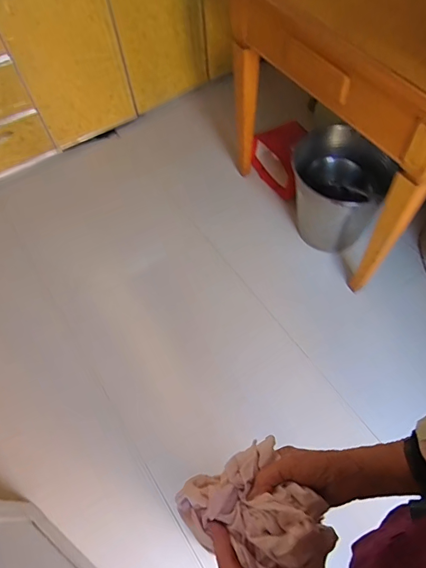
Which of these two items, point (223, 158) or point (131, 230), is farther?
point (223, 158)

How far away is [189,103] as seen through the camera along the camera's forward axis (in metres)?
1.957

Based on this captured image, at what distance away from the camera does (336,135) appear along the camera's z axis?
139.5 centimetres

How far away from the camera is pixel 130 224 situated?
157.3 cm

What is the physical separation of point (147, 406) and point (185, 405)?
125 mm

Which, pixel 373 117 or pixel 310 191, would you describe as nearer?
pixel 373 117

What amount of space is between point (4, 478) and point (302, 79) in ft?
4.875

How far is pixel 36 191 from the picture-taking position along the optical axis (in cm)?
201.9

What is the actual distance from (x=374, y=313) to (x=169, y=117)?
1369 millimetres

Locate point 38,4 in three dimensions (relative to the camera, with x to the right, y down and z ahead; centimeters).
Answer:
(-63.7, -102.0, 154.5)

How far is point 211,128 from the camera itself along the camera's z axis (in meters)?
1.979

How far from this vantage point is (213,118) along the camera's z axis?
1940 mm

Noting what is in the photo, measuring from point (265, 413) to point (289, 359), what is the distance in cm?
19.8

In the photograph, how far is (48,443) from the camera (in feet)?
4.177

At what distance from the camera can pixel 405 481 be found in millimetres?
352

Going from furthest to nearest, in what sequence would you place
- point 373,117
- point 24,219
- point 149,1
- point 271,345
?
point 24,219 → point 149,1 → point 271,345 → point 373,117

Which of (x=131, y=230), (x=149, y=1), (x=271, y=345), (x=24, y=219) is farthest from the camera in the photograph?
(x=24, y=219)

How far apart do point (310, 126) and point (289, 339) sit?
1.280m

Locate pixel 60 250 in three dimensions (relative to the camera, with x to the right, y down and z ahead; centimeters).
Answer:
(-62.5, -13.5, 166.3)

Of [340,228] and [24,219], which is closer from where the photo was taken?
[340,228]

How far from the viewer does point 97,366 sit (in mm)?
1310

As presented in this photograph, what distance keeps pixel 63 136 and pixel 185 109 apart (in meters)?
0.594

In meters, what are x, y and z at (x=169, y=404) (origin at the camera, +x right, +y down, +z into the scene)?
(-0.145, 0.409, 1.310)
